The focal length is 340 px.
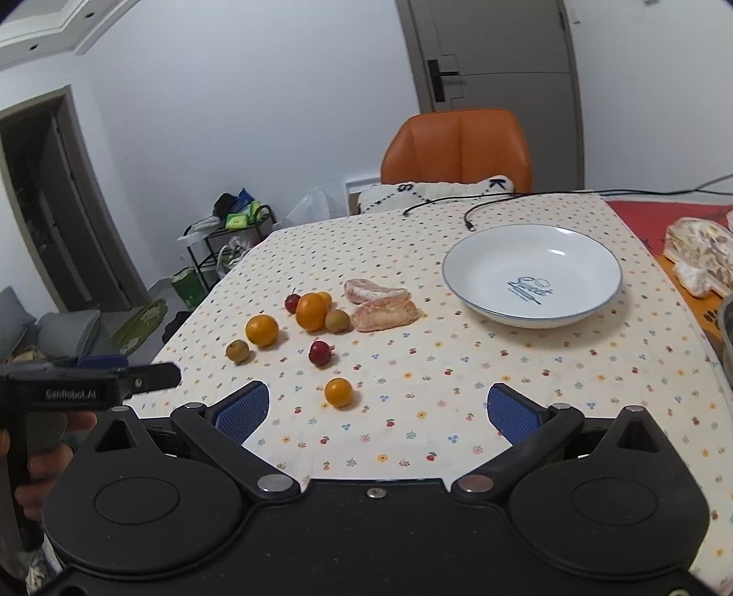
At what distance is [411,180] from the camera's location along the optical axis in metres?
1.01

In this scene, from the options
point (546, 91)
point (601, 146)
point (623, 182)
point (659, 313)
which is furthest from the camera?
point (546, 91)

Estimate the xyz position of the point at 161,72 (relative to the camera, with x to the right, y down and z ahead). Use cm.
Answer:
(-141.9, -151.2, 152.3)

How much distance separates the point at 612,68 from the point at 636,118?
267 millimetres

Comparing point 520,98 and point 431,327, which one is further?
point 520,98

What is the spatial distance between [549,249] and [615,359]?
186 millimetres

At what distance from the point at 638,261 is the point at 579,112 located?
1.56 m

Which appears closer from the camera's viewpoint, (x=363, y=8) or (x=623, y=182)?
(x=623, y=182)

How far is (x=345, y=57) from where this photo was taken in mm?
1452

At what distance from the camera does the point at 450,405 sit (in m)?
0.27

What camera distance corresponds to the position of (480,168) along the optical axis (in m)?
0.92

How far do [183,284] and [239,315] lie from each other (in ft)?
6.21

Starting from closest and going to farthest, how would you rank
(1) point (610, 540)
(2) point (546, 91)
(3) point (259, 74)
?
(1) point (610, 540), (2) point (546, 91), (3) point (259, 74)

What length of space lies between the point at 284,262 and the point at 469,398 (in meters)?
0.42

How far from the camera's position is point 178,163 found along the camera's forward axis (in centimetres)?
191.6

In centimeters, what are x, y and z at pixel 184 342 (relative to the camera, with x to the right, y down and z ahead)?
(-27.9, 5.7, 43.8)

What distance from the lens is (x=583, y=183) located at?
1.59 meters

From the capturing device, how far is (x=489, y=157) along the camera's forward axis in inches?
34.97

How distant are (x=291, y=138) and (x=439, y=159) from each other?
114.7 centimetres

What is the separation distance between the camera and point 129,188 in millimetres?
2065

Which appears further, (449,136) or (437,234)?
(449,136)

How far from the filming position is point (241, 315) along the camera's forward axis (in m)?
0.47

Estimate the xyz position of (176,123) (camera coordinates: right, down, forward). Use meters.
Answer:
(-1.321, -1.179, 1.746)
